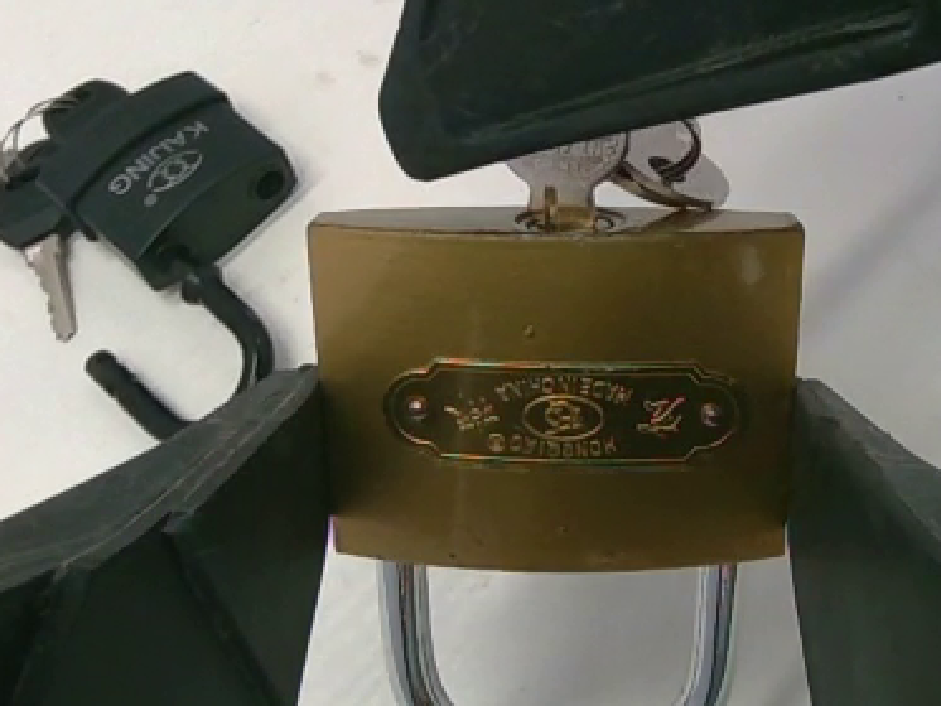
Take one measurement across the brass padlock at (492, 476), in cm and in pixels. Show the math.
Actual size ≈ 6.3 cm
Endpoints: (335, 491), (785, 450)
Size in pixels = √((785 - 335)² + (491 - 450)²) = 452 px
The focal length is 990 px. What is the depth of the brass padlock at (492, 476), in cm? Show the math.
Distance = focal length × actual size / size in pixels = 990 × 6.3 / 452 = 13.8 cm
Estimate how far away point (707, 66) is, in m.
0.104
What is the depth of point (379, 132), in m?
0.306
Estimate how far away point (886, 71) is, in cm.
8.7
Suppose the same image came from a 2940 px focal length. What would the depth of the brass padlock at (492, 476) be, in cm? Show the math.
Distance = focal length × actual size / size in pixels = 2940 × 6.3 / 452 = 41.0 cm
